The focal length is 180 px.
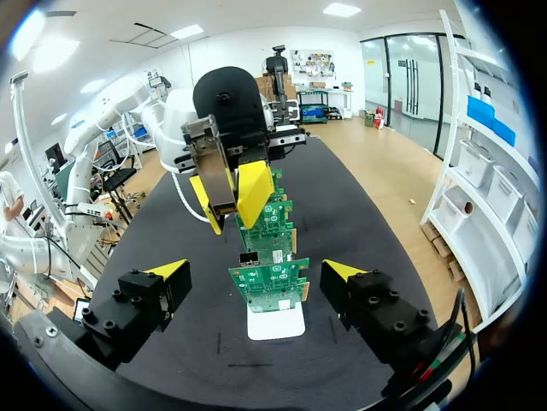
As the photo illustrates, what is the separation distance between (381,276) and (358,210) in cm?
34.7

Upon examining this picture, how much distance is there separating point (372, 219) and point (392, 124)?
13.864ft

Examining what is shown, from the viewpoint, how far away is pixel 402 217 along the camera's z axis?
118.9 cm

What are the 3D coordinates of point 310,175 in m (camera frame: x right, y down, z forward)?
(0.142, -0.071, 0.514)

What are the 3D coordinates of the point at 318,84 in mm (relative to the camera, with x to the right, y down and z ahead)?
(1245, -2544, 3270)

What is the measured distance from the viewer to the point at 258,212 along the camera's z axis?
11.0 cm

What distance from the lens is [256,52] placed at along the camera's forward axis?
276.7cm

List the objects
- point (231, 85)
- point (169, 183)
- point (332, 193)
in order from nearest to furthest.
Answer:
point (231, 85) < point (332, 193) < point (169, 183)

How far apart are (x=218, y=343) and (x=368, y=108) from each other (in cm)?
502.7

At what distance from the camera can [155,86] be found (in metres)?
2.802

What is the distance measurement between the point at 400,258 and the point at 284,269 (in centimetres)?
26.7

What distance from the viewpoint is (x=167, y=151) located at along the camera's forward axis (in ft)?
0.968

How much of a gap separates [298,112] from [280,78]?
4.445 feet

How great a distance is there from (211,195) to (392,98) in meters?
4.497

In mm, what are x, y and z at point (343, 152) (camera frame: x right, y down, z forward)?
(1101, -632, 2225)

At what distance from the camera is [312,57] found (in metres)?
2.898

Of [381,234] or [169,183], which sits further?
[169,183]

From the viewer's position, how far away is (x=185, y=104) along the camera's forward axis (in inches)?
10.04

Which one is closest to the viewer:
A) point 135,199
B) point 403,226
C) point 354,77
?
point 403,226

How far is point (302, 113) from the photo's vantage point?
11.001 feet

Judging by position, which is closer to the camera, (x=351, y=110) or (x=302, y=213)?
(x=302, y=213)

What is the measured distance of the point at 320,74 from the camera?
10.336 feet

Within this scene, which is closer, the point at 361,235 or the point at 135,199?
the point at 361,235
